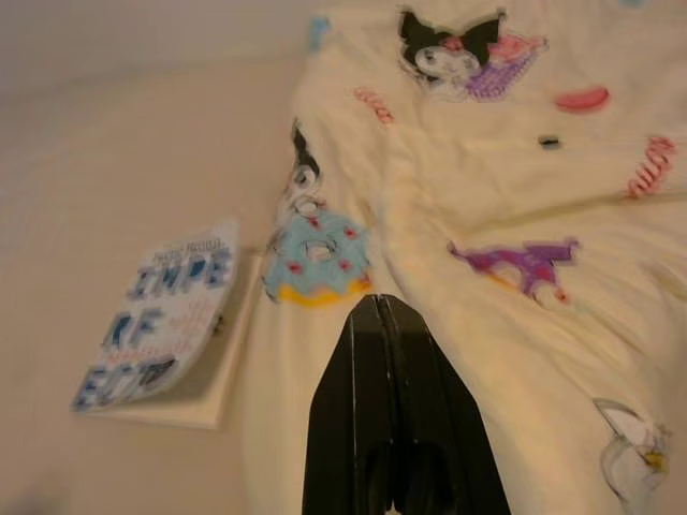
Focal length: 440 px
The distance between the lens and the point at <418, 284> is 0.370 m.
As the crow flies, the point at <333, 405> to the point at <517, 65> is 0.744 m.
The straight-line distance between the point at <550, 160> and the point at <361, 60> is 0.399 m.
